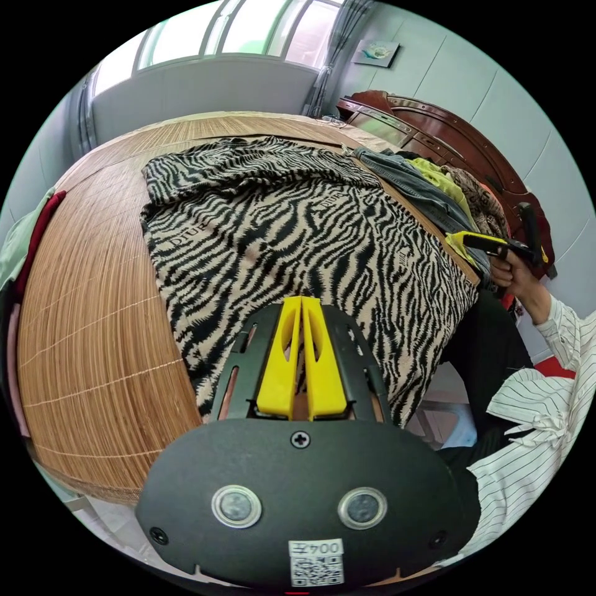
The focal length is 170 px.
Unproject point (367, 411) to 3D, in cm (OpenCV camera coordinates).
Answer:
(2.7, 4.2, 5.9)

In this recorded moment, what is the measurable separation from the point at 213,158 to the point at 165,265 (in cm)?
38.3

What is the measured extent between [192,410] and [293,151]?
0.717 m

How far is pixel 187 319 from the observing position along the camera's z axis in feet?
0.528

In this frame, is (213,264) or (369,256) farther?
(369,256)

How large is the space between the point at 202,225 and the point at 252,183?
0.138m

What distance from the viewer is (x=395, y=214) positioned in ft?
1.329

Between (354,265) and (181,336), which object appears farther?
(354,265)

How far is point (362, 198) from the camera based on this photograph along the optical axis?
1.296ft

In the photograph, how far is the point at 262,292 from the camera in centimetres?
20.1

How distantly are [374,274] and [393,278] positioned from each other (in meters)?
0.038

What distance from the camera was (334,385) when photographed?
70 millimetres

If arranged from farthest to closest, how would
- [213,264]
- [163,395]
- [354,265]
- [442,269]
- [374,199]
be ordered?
1. [374,199]
2. [442,269]
3. [354,265]
4. [213,264]
5. [163,395]

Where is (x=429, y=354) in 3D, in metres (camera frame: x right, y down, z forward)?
(0.197, 0.075, 0.219)

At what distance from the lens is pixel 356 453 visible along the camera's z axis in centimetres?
4.2

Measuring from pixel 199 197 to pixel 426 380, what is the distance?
0.471 m

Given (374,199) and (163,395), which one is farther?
(374,199)

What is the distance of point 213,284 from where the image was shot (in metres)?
0.188

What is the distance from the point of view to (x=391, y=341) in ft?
0.704

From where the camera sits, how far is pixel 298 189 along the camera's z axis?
1.115ft

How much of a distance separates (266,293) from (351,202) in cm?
31.3

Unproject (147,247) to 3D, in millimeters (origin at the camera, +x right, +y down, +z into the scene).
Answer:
(-216, -81, 183)

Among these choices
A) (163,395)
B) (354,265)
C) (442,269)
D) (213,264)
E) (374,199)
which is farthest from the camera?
(374,199)
